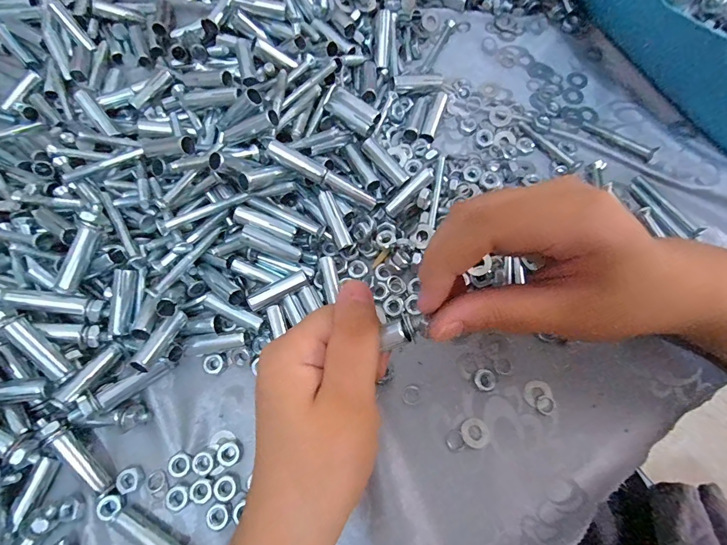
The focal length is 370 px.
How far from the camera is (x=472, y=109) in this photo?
0.970 feet

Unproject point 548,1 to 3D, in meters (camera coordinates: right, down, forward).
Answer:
(0.155, -0.227, 0.323)

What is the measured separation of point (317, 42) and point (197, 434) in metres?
0.289

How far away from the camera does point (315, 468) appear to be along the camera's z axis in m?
0.138

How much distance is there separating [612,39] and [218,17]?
31.4 cm

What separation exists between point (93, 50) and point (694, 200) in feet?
1.569

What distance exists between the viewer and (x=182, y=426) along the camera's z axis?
22.0 cm

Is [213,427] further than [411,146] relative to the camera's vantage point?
No

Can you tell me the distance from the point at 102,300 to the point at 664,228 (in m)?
0.369

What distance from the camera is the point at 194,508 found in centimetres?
20.5

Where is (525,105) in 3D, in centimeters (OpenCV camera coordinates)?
(12.7, -13.1, 30.0)

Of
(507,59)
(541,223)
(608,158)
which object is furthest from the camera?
(507,59)

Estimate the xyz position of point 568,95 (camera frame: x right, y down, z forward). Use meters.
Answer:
(0.163, -0.140, 0.305)

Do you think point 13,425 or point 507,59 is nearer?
point 13,425

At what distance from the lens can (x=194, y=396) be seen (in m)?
0.223

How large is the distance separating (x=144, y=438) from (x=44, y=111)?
267mm

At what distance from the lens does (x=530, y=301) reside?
5.85 inches

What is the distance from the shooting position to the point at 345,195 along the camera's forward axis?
9.87 inches

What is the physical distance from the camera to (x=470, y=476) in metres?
0.213

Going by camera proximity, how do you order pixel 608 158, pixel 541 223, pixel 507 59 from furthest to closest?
1. pixel 507 59
2. pixel 608 158
3. pixel 541 223

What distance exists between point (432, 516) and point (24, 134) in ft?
1.288

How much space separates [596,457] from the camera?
218 mm

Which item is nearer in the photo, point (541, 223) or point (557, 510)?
point (541, 223)
